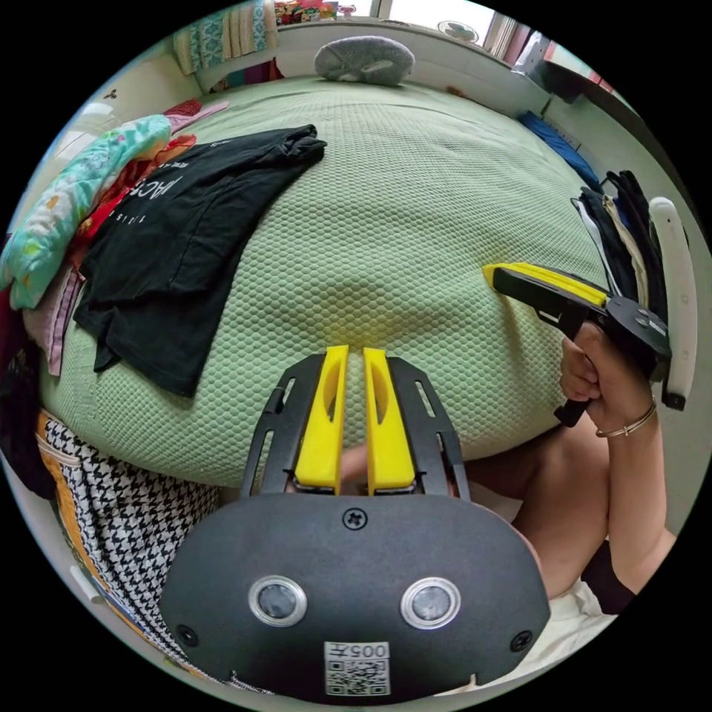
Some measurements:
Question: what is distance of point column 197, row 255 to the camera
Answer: 0.139 meters.

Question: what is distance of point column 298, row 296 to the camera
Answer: 0.159 meters.

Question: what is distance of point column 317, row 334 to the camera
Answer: 0.158 meters.

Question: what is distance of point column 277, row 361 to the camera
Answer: 0.153 meters.

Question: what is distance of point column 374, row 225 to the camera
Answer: 0.171 meters.

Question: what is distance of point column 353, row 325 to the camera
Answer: 0.161 meters.

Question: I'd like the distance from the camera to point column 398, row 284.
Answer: 0.164 meters.

